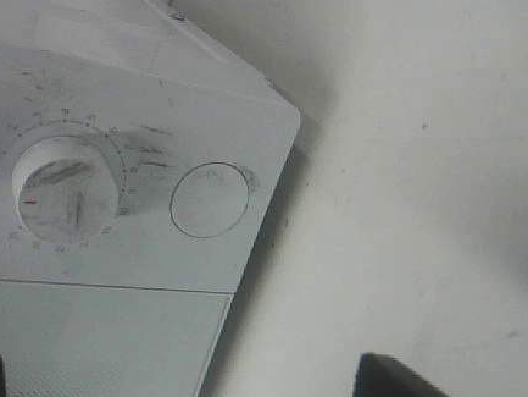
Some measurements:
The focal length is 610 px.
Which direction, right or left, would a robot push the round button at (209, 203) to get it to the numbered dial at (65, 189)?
left
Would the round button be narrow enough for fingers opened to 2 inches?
yes
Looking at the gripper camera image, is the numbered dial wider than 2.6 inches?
no
